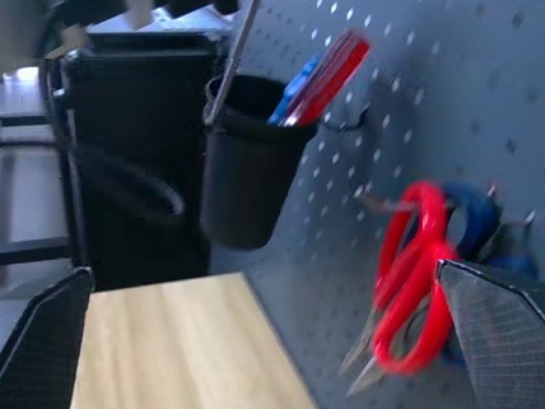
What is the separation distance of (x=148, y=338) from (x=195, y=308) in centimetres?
6.7

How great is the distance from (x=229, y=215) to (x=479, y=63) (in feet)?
0.596

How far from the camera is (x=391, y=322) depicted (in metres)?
0.268

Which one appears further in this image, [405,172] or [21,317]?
[405,172]

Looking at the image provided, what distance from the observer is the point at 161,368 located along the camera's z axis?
46.0 centimetres

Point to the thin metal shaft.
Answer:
(233, 55)

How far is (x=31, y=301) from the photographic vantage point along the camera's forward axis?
0.076 m

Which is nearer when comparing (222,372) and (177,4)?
(177,4)

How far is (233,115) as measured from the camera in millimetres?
315

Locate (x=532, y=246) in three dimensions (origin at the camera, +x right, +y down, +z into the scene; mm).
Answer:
(115, 19, 235)

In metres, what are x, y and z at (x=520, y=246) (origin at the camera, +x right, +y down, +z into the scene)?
(0.113, 0.020, 0.241)

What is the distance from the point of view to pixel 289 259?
1.601 feet

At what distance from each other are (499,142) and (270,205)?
6.12 inches

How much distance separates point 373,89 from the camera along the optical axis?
339 mm

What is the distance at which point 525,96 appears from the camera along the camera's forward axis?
0.236 meters

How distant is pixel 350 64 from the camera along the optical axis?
316mm

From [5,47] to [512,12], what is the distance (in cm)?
22.4

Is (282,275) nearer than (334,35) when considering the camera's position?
No
